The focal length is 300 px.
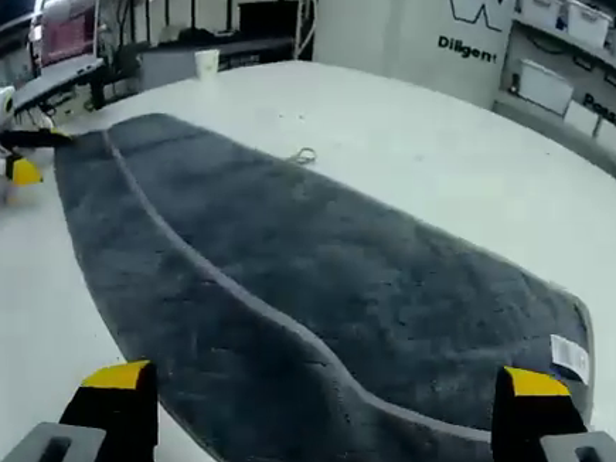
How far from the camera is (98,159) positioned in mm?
333

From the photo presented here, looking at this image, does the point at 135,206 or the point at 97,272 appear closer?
the point at 97,272

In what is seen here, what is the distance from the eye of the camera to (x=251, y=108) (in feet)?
1.652

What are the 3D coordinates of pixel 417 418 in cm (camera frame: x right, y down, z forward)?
(5.7, 9.9, 12.8)

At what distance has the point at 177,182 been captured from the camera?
29.1 centimetres

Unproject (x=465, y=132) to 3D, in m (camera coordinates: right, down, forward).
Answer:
(0.302, -0.192, 0.501)

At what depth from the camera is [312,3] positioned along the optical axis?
2035mm

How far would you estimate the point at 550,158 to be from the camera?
19.00 inches

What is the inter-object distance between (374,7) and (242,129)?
2.390 m

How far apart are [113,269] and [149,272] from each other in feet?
0.111

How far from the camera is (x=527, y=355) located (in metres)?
0.152

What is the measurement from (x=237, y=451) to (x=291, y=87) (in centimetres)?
69.6

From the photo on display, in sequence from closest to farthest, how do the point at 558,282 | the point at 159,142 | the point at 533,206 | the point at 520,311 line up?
the point at 520,311, the point at 558,282, the point at 533,206, the point at 159,142

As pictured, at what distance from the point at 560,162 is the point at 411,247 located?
21.78 inches

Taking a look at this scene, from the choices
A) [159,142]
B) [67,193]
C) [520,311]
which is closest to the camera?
[520,311]

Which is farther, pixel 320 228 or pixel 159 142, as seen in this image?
pixel 159 142

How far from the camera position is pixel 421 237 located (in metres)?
0.245

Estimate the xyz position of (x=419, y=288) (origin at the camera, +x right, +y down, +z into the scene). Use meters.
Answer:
(0.079, 0.041, 0.200)

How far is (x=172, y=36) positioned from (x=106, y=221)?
3.181m

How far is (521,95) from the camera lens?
1476mm

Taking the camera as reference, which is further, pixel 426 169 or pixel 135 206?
pixel 426 169

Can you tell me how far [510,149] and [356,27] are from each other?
2294 mm

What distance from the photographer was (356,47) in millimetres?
2238
